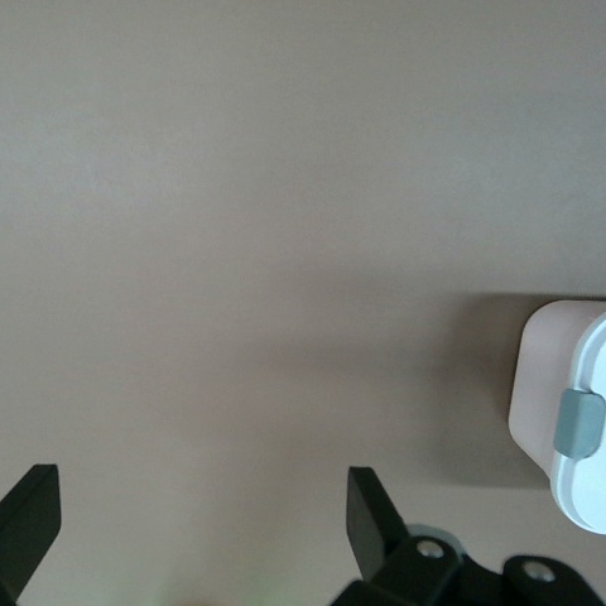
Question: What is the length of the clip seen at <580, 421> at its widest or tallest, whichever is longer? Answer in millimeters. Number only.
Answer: 66

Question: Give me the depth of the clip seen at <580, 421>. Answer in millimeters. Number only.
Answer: 453

